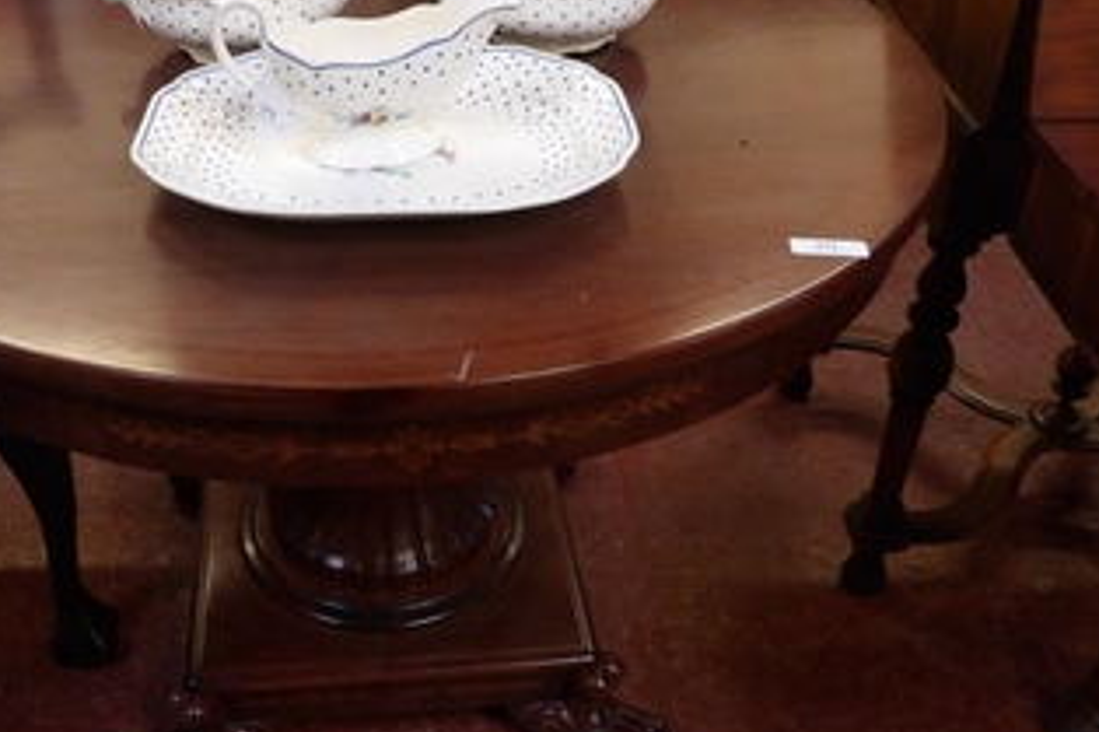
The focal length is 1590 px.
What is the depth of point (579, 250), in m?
1.131
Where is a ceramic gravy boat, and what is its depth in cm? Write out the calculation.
Position in the image: (362, 75)
Edge pixels: (236, 78), (477, 61)
Span in pixels = √((477 - 236)² + (78 - 61)²) = 242 px
Real span ≈ 17.9 cm
Distance from the camera = focal length · real span / span in pixels = 1590 · 17.9 / 242 = 117.6 cm
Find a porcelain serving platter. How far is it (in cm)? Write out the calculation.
Position in the image: (467, 166)
Edge pixels: (134, 159), (635, 134)
Span in pixels = √((635 - 134)² + (159 - 134)²) = 502 px
Real span ≈ 38.5 cm
Distance from the camera = focal length · real span / span in pixels = 1590 · 38.5 / 502 = 121.9 cm
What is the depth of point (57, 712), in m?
1.711
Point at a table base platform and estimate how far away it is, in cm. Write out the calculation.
Position in the image: (386, 628)
Edge pixels: (190, 642), (582, 614)
Span in pixels = √((582 - 190)² + (642 - 614)²) = 393 px
Real span ≈ 40.7 cm
Distance from the camera = focal length · real span / span in pixels = 1590 · 40.7 / 393 = 164.7 cm
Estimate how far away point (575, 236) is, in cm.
114.7
